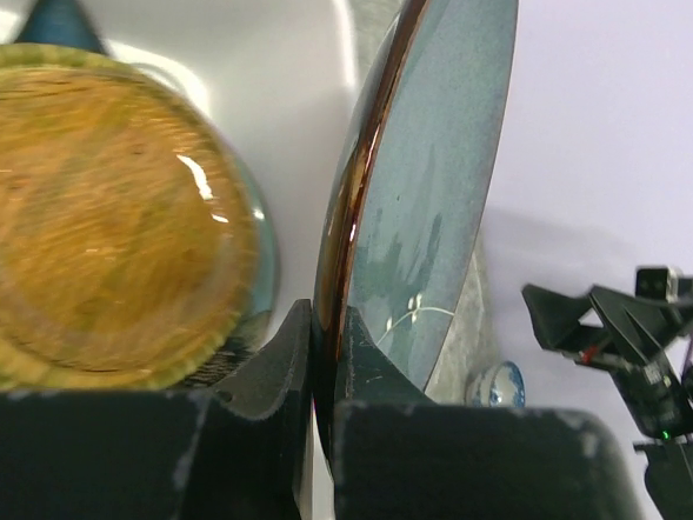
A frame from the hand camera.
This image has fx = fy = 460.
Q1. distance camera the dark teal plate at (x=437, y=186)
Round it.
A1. about 20 cm

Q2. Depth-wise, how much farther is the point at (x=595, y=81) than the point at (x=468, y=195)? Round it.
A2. about 42 cm

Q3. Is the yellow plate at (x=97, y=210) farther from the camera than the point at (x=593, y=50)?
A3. no

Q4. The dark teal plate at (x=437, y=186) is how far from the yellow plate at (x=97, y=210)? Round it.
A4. about 17 cm

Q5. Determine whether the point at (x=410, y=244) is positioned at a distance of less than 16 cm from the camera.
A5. no

